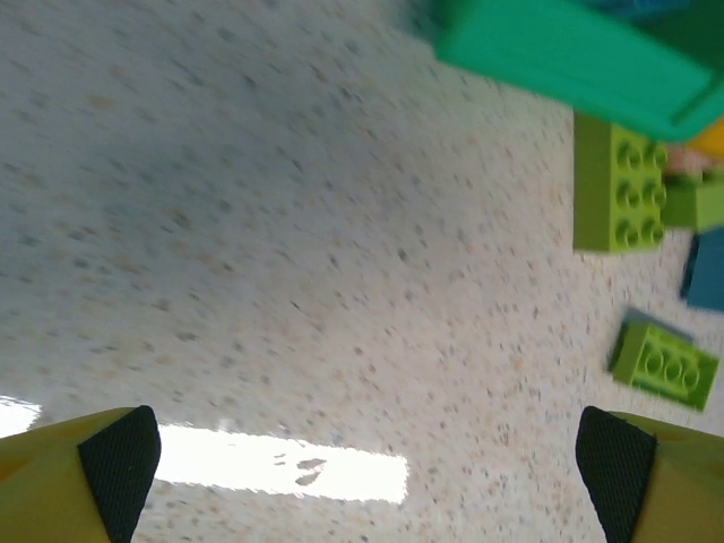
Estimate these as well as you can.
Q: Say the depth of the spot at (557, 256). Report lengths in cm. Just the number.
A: 20
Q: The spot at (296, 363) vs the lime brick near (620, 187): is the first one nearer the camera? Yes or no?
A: Yes.
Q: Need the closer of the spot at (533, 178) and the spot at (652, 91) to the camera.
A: spot at (652, 91)
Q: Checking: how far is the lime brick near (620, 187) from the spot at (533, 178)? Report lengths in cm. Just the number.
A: 4
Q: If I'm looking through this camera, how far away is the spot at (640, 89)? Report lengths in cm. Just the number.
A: 16
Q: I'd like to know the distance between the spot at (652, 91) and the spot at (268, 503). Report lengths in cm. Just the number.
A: 20
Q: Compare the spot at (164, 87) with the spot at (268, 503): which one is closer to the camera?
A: spot at (164, 87)
